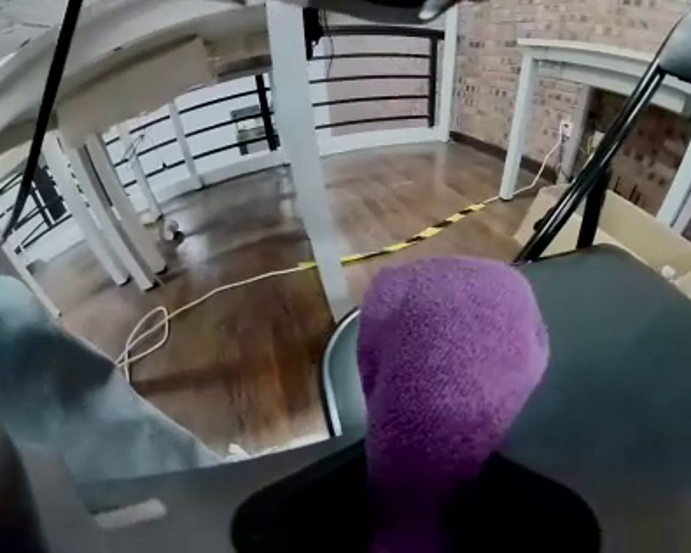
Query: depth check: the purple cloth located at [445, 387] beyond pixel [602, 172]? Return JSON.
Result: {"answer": false}
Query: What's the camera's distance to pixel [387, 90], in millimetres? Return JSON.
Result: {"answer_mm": 2064}
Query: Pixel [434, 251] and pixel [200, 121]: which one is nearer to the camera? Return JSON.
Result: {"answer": "pixel [434, 251]"}
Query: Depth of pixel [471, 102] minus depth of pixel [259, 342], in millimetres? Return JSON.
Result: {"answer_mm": 1095}
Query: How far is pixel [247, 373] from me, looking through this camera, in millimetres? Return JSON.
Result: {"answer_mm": 660}
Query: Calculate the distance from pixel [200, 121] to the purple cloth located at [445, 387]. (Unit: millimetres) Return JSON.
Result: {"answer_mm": 2432}
